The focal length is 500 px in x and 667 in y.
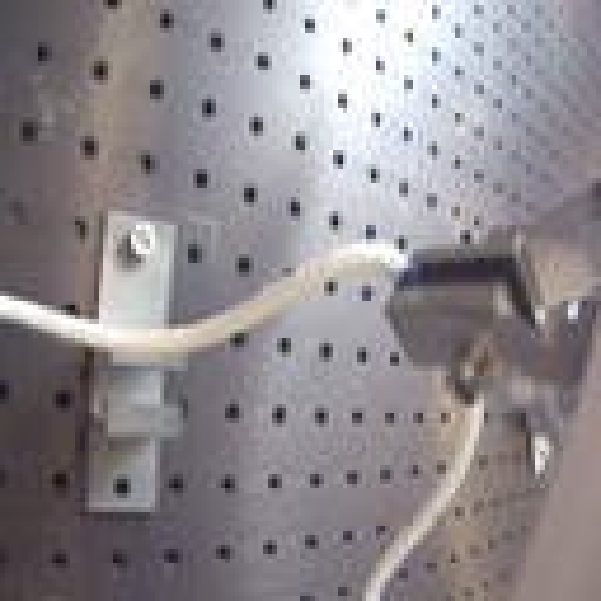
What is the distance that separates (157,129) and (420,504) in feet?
0.730

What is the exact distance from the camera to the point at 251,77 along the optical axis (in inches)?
8.78

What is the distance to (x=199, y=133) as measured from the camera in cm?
20.8

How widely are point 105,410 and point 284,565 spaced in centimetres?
11.9

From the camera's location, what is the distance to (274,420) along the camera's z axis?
241mm

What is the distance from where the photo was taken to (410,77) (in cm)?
28.8

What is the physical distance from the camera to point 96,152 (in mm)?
184

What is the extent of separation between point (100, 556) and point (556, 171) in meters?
0.422

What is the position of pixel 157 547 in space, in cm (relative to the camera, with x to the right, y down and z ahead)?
(-6.3, 7.8, 19.6)

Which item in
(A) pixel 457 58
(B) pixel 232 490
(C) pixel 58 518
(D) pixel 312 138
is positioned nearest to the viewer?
(C) pixel 58 518

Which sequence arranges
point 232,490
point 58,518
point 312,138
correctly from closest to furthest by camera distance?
1. point 58,518
2. point 232,490
3. point 312,138

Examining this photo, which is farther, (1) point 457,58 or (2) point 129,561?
(1) point 457,58

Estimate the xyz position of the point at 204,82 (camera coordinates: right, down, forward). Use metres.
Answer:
(-0.045, -0.075, 0.209)

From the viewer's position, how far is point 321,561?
0.813 ft

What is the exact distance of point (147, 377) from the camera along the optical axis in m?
0.192

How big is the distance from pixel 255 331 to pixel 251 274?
1.9 cm

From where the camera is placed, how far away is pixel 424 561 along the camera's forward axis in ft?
0.976

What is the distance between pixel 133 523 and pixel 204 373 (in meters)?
0.058

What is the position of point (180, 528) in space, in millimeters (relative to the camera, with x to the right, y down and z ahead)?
(-54, 73, 203)

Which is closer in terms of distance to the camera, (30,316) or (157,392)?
(30,316)

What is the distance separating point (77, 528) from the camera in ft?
0.577

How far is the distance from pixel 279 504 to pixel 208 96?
14.8cm

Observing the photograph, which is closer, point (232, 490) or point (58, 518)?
point (58, 518)
